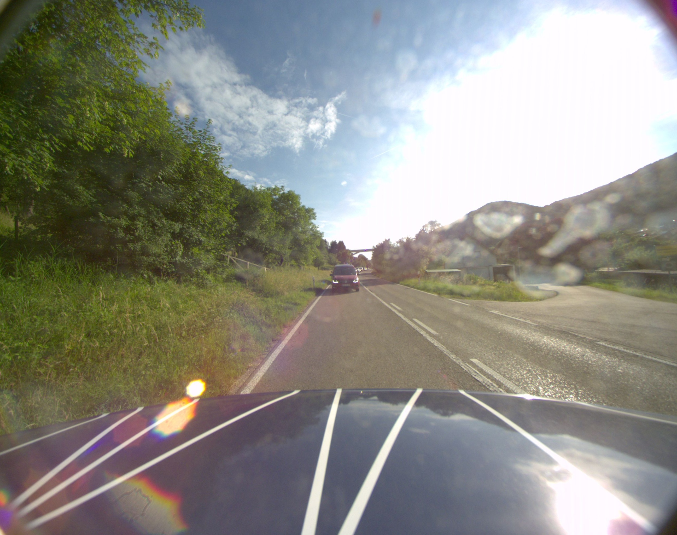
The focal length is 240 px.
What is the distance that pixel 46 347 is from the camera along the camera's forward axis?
3615mm

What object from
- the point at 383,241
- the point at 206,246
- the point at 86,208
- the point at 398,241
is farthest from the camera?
the point at 383,241

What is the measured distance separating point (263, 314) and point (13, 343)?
4570 mm

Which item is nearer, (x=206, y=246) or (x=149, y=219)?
(x=149, y=219)

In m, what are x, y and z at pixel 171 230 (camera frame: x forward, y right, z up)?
(7.37, -5.22, 1.22)

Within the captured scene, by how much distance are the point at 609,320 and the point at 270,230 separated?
19774 mm

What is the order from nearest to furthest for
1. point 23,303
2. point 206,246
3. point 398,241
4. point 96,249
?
1. point 23,303
2. point 96,249
3. point 206,246
4. point 398,241

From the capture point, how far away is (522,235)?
141 ft

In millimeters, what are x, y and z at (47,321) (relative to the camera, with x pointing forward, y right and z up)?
(4199, -5165, -901)

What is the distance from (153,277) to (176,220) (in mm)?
2430

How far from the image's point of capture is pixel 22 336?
3773 millimetres

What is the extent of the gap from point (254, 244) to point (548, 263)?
153ft

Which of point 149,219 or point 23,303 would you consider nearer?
point 23,303

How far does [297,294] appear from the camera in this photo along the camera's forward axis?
41.6 ft

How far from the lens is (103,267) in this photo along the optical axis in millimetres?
7094

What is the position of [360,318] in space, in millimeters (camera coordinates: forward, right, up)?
(7783, 679, -1562)

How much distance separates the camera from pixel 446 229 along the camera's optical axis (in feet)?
104

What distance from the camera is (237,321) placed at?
693cm

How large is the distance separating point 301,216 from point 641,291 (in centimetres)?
3123

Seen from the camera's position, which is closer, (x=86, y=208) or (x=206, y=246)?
(x=86, y=208)

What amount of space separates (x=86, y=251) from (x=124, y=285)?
5.62 feet

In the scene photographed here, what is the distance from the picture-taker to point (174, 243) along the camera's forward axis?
945cm

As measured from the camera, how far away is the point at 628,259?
3881 cm
